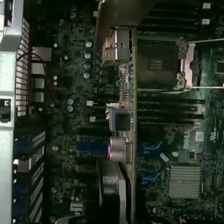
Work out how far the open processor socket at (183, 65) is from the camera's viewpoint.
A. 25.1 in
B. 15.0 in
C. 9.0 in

B

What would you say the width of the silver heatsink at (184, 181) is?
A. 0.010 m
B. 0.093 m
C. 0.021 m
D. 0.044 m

D

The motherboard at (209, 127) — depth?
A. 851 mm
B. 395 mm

B

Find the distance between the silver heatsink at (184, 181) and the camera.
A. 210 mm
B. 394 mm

B

